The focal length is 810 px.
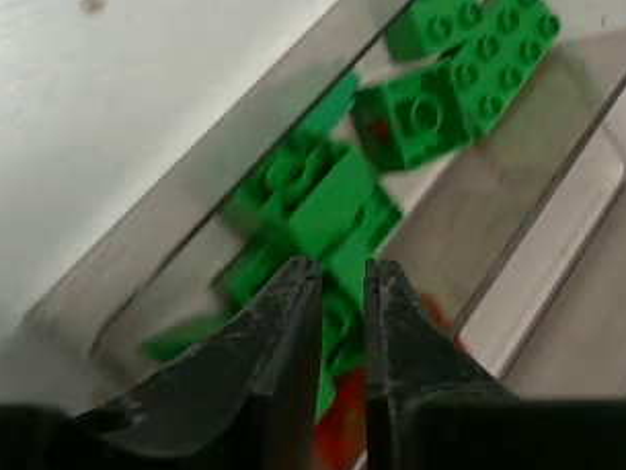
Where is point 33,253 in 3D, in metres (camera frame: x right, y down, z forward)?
(-0.077, 0.005, 0.231)

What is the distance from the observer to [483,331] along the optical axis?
321 millimetres

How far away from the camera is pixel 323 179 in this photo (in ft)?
0.751

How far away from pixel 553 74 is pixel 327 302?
0.467ft

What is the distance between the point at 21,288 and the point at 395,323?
15.2 cm

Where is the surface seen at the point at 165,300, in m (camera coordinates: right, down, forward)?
(-0.044, 0.020, 0.251)

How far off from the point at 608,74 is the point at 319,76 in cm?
11.3

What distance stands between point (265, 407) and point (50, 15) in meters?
0.181

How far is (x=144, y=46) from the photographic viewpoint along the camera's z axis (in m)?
0.244

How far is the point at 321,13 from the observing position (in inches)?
10.89

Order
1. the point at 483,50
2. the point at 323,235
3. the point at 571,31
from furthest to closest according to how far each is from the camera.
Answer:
the point at 571,31 > the point at 483,50 > the point at 323,235

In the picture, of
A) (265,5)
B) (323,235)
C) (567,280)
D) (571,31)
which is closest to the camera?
(323,235)

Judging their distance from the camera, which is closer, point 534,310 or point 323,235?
point 323,235

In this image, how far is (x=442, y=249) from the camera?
27.0cm

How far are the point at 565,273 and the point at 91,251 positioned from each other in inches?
8.03

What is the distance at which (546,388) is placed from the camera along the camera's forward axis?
338 millimetres

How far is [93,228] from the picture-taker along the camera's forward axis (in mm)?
239

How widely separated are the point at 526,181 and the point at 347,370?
0.284ft

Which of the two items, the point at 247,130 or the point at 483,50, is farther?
the point at 483,50

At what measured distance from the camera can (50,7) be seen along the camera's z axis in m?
0.230

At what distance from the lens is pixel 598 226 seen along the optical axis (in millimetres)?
353

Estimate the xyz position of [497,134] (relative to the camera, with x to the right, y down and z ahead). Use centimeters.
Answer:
(7.1, -3.9, 30.5)

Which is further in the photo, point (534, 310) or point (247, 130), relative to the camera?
point (534, 310)
